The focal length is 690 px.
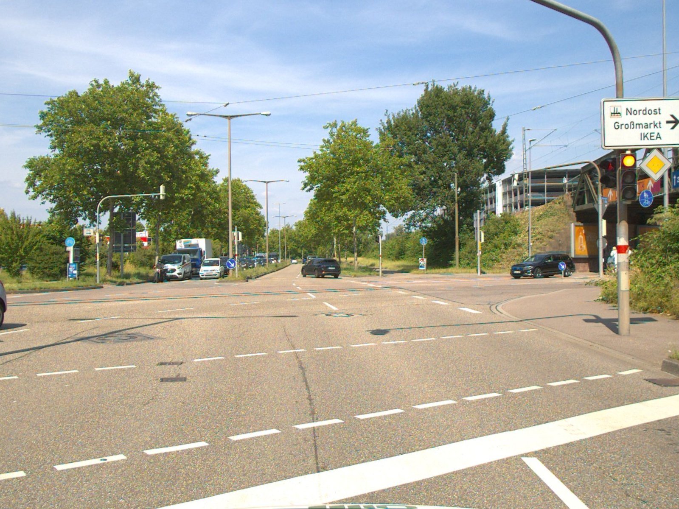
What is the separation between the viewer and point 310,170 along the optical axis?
6133cm

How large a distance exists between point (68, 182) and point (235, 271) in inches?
517

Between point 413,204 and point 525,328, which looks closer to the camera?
point 525,328

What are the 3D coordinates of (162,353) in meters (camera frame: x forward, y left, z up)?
(10.38, 2.69, -1.43)

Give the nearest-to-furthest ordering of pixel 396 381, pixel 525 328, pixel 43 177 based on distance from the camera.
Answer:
pixel 396 381 < pixel 525 328 < pixel 43 177

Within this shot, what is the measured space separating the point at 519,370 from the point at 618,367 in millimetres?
1382

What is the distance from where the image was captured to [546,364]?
9.39 meters

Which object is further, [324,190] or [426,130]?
[426,130]

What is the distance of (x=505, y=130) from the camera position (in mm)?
68832

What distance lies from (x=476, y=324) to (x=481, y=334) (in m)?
1.80

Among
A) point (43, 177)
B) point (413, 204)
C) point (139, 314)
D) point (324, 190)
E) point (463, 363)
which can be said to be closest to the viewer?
point (463, 363)

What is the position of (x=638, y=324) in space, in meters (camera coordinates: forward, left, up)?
(14.13, -6.11, -1.36)

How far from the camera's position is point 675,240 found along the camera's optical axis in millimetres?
17794

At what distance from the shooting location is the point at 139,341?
38.3 ft

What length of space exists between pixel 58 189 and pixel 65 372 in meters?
38.6

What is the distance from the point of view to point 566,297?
22.1 metres

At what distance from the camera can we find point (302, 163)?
59.6 metres

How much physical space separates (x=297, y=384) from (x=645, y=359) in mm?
5254

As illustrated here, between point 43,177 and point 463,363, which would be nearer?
point 463,363

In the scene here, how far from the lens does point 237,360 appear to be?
962 centimetres

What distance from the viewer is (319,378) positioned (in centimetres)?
835

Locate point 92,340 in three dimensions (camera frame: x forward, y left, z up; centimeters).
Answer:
(1192, 433, -143)

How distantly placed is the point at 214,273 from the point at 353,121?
19.6 m
